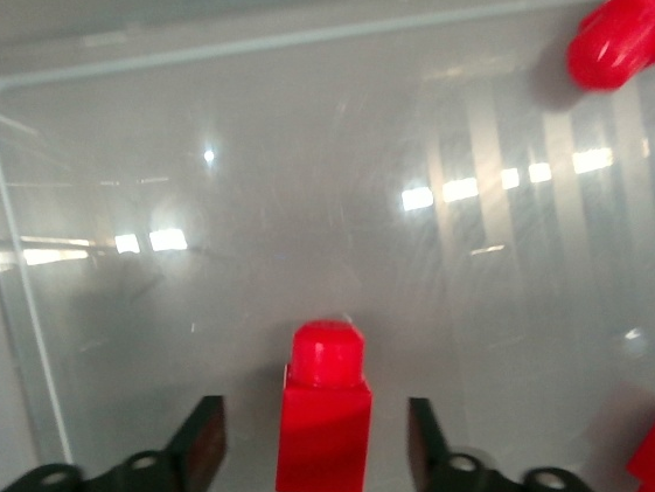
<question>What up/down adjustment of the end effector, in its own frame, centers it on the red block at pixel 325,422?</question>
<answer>up 0.4 inches</answer>
